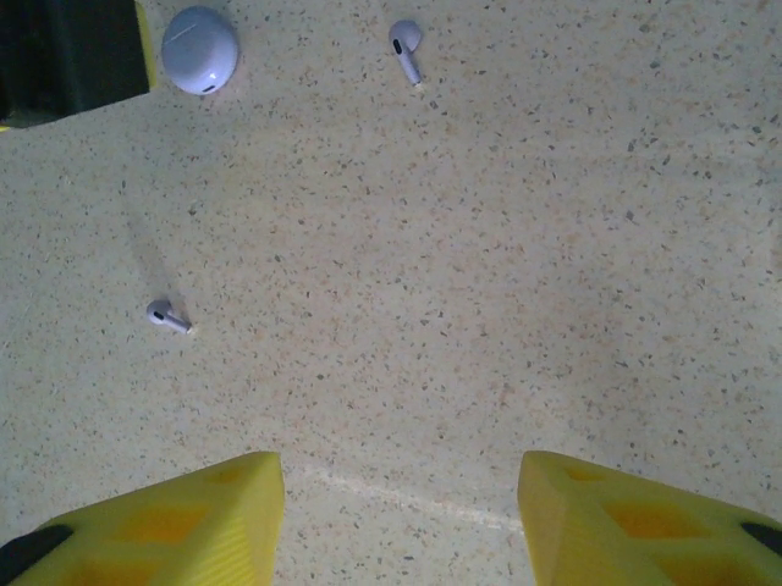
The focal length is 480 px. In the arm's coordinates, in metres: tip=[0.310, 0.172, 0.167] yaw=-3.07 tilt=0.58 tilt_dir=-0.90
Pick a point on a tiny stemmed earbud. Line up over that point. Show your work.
Tiny stemmed earbud: pixel (159, 310)
Where the gripper would land: (506, 369)
Offset right in the picture ~ -0.214 m
Offset up in the picture ~ 0.030 m
Picture right, in the arm's axes = (cos(yaw), sin(yaw)) = (cos(-3.07), sin(-3.07)) = (-0.997, -0.072)
Picture up, in the arm's axes = (-sin(yaw), cos(yaw)) = (0.072, -0.997)
Move = offset right * picture right + offset up * picture up = -0.214 * (-0.997, -0.072) + 0.030 * (0.072, -0.997) = (0.216, -0.015) m
New position = tip + move = (0.310, 0.172) + (0.216, -0.015) = (0.526, 0.157) m
Length of the move = sqrt(0.216**2 + (-0.015)**2) = 0.217 m
Lined up to begin with (within 0.02 m)? 0.217 >= 0.02, so no
